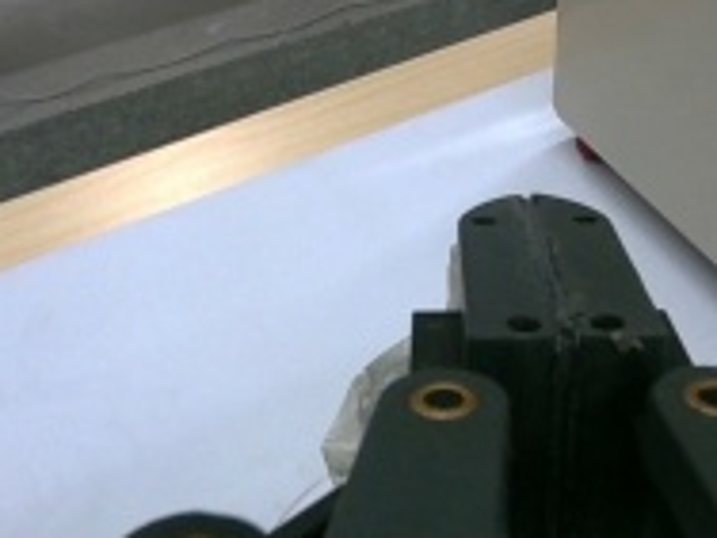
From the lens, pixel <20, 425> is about 328 millimetres away.
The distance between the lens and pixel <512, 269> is 97 millimetres.
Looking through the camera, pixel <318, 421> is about 311 millimetres away.
